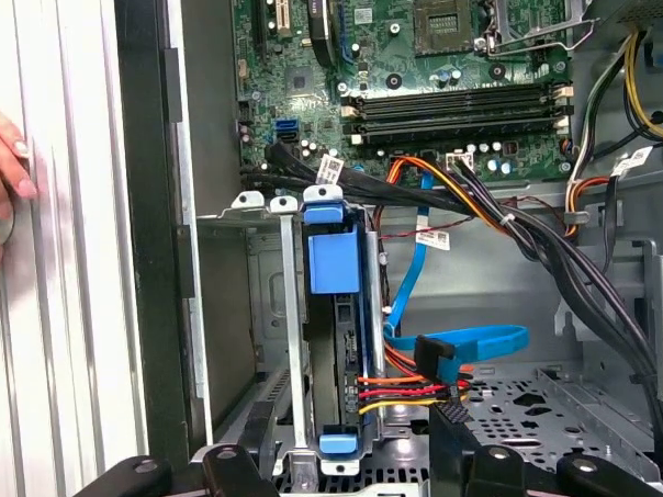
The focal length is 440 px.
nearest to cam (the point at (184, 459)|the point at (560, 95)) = The point at (184, 459)
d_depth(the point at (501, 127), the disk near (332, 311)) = 4.1 inches
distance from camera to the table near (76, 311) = 14.8 inches
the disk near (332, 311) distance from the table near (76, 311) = 11.3 inches
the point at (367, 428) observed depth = 7.9 inches
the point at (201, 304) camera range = 7.5 inches
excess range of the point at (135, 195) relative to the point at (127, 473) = 3.4 inches
